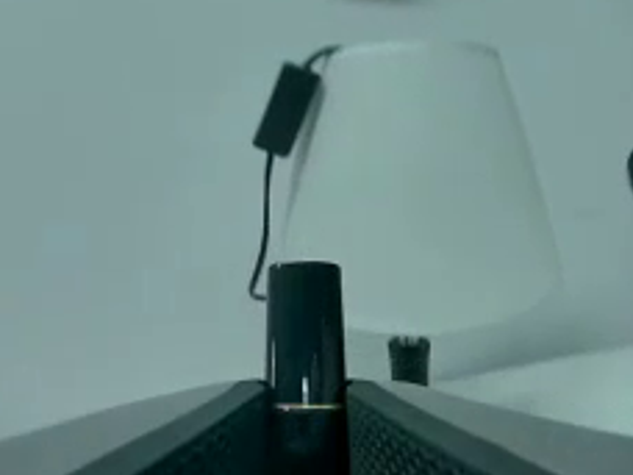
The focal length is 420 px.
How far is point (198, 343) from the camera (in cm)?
41.4
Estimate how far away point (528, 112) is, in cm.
51.3
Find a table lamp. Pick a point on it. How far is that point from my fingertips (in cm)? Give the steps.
Where the fingertips would meet: at (339, 374), depth ≈ 11.0 cm
Table lamp: at (415, 187), depth ≈ 24.0 cm
Ahead = object depth - fingertip depth = 24.0 - 11.0 = 13.0 cm
Right of the fingertips ≈ 5.3 cm
Down from the fingertips ≈ -5.0 cm
Total distance = √(ahead² + right² + down²) = √(13.0² + 5.3² + (-5.0)²) = 14.9 cm
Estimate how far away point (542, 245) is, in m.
0.252
